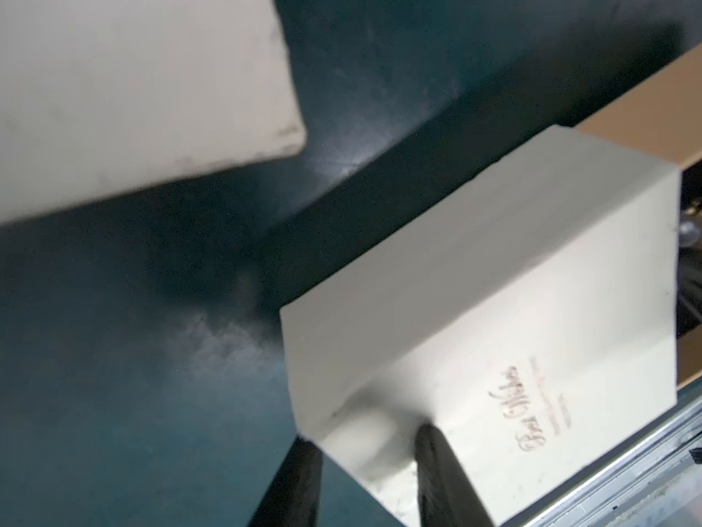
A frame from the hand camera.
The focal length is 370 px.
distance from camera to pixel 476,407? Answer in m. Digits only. 0.095
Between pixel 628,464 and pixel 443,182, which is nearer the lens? pixel 443,182
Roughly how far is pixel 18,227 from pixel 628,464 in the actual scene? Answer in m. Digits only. 0.308
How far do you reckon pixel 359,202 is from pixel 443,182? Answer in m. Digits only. 0.025
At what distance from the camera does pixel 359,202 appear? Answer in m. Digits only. 0.100
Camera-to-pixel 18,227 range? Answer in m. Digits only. 0.081
